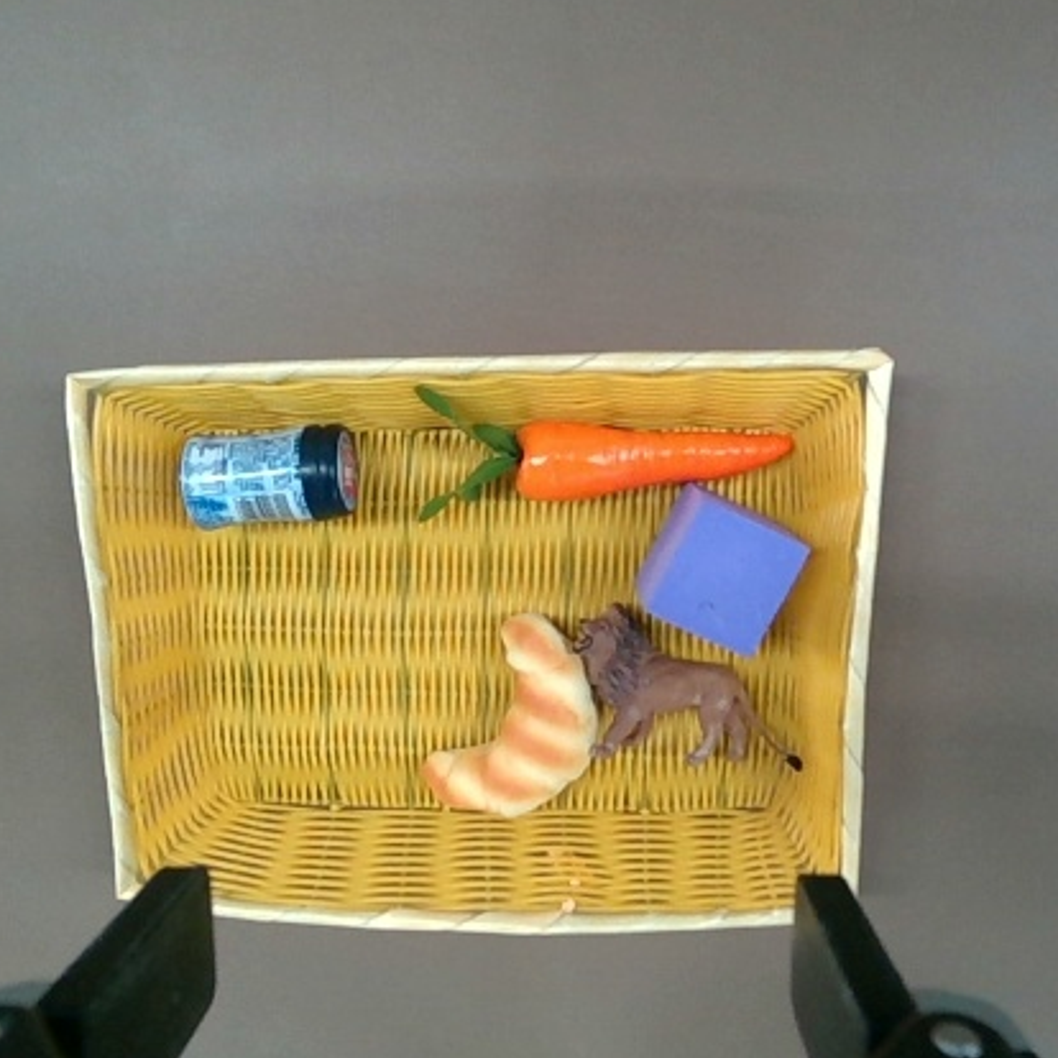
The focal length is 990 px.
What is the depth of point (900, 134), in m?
0.50
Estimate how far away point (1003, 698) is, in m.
0.55
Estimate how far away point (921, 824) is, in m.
0.56
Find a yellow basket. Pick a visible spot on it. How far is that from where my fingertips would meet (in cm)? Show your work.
Where the fingertips would meet: pixel (513, 895), depth ~ 16.4 cm
Yellow basket: pixel (476, 376), depth ~ 46.7 cm
Forward = object depth - fingertip depth = 46.7 - 16.4 = 30.3 cm
Right of the fingertips ~ -3.7 cm
Down from the fingertips ~ -13.4 cm
Distance = sqrt(forward**2 + right**2 + down**2) = sqrt(30.3**2 + (-3.7)**2 + (-13.4)**2) = 33.3 cm
